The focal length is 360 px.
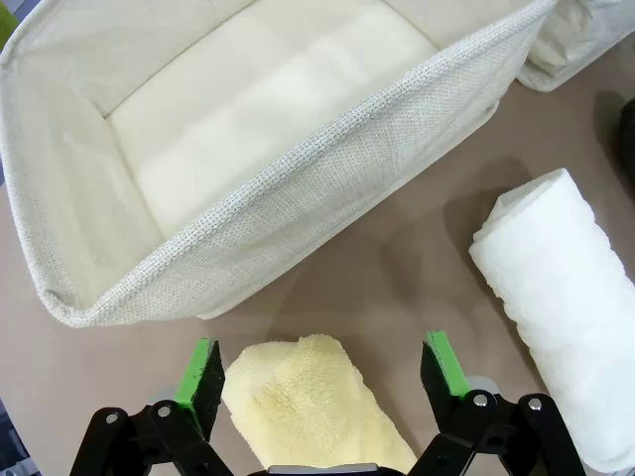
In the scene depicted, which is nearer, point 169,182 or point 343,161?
point 343,161

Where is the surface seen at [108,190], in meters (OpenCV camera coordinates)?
(-0.151, -0.038, 0.229)

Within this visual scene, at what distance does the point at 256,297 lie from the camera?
0.249 meters

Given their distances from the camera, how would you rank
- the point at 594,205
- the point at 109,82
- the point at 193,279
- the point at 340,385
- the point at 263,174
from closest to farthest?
the point at 263,174 < the point at 193,279 < the point at 340,385 < the point at 594,205 < the point at 109,82

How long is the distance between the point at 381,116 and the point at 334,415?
14.0 cm

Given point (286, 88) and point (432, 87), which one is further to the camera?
point (286, 88)

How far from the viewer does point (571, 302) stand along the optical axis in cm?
15.9

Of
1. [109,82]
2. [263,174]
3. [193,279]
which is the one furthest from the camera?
[109,82]

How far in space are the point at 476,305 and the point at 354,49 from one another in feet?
0.713

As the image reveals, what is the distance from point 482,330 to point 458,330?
1.8 cm

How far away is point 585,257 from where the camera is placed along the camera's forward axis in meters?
0.156

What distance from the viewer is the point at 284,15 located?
270mm

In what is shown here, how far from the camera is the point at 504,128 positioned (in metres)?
0.239

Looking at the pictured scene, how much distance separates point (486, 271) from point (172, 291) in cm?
17.1

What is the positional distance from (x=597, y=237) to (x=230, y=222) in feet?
0.625

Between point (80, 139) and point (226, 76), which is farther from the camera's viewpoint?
point (226, 76)

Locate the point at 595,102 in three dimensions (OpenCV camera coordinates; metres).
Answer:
(0.246, -0.124, 0.230)

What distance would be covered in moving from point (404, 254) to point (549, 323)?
0.350 feet

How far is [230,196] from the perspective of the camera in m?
0.114

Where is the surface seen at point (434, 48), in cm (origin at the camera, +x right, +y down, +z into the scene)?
(9.6, -15.9, 25.2)

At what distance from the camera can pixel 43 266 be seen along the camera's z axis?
12.6cm

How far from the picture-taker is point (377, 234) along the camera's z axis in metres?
0.243

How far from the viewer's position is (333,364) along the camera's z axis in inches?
7.00
